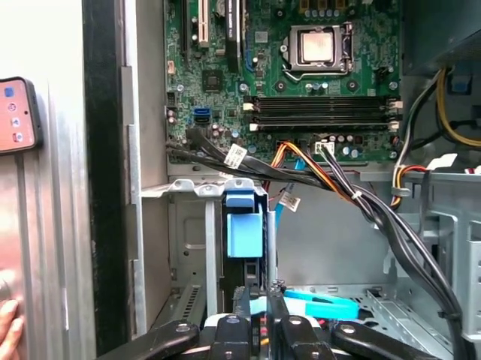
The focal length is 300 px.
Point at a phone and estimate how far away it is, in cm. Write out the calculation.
Pixel: (20, 131)
Edge pixels: (21, 77), (21, 151)
Apparent size = 151 − 77 = 74 px
True size ≈ 7.9 cm
Depth = focal length × true size ÷ apparent size = 300 × 7.9 ÷ 74 = 32.0 cm
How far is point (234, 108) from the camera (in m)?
0.31
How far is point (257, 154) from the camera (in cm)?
31.3
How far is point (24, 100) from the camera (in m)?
0.32
